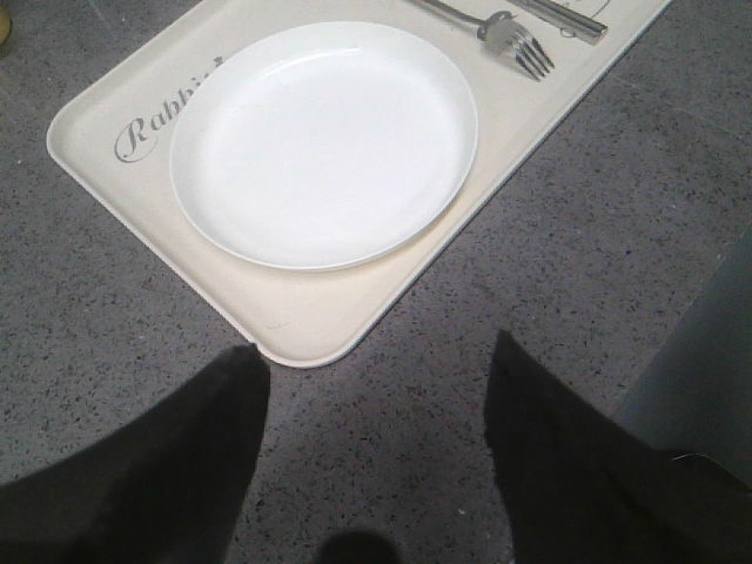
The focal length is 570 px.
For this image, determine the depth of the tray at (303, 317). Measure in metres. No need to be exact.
About 0.31 metres from the camera.
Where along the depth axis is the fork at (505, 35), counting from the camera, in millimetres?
379 millimetres, roughly.
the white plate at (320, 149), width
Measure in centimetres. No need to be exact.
Approximately 18 centimetres.
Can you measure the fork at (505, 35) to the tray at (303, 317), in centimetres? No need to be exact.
Approximately 23 centimetres.
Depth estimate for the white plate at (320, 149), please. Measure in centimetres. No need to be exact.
Maybe 36 centimetres.
